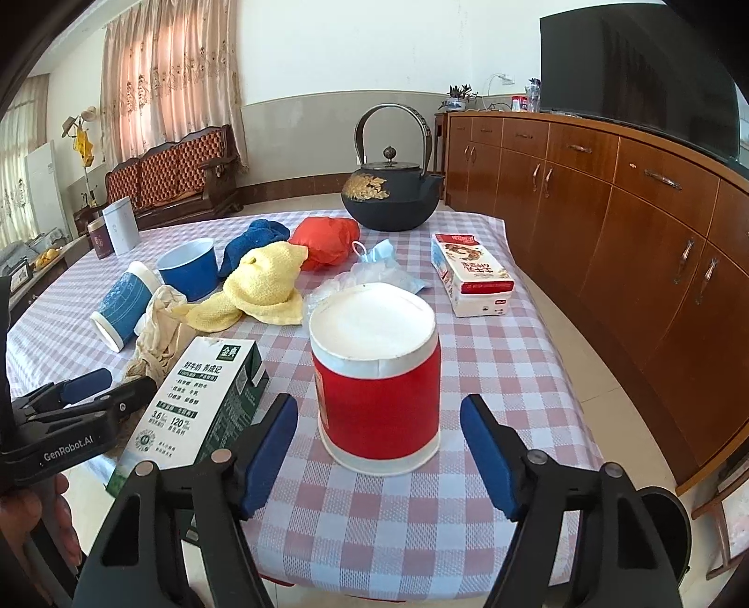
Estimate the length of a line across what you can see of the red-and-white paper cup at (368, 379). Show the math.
Real span ≈ 5.2 cm
Edges: (316, 385), (440, 373)
Apparent span = √((440 - 316)² + (385 - 373)²) = 125 px
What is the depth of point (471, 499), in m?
0.12
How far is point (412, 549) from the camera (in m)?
0.10
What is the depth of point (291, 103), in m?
1.87
